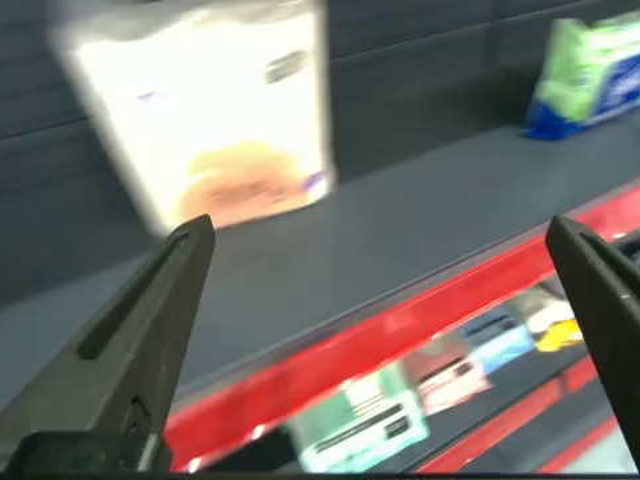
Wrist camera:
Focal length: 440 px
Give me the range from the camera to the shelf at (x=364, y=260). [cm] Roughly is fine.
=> ~34 cm
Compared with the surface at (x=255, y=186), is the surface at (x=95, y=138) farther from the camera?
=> yes
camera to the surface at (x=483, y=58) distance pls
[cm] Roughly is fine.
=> ~62 cm
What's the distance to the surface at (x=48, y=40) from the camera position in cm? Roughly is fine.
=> ~41 cm
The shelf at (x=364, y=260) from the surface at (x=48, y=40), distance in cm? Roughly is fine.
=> ~34 cm
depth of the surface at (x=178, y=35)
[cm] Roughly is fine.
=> ~28 cm
